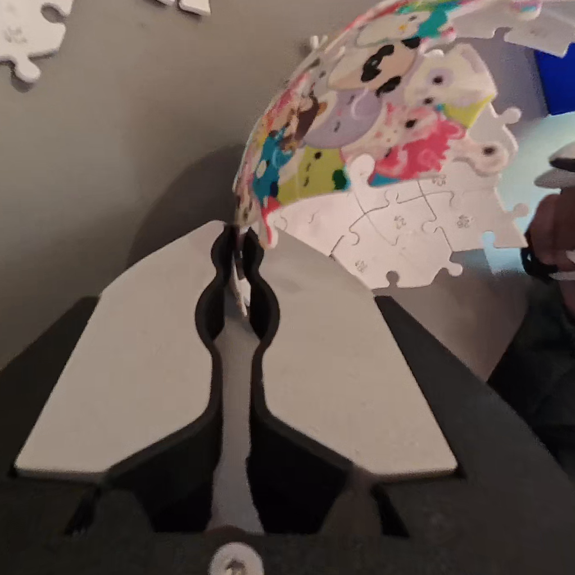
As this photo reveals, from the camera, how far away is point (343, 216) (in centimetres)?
18.0

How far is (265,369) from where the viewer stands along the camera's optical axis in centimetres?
8.0

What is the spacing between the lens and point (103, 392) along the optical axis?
0.239 feet

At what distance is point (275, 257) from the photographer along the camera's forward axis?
108 millimetres

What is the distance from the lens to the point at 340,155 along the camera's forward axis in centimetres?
8.8

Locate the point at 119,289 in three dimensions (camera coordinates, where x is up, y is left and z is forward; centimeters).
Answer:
(0.0, 3.6, 9.4)

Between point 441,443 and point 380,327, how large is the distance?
25 mm

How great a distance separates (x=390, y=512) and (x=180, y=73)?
0.470 ft

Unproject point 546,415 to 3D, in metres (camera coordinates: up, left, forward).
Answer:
(-0.095, -0.193, 0.373)

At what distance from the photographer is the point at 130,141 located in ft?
0.439

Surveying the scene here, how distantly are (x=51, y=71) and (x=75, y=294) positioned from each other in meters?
0.062

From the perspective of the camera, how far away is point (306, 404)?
0.074 metres

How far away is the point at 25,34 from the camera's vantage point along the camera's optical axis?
0.109 meters

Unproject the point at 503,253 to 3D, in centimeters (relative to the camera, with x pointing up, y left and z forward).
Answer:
(2.8, -16.6, 37.3)

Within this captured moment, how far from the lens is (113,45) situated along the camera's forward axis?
13.0 centimetres
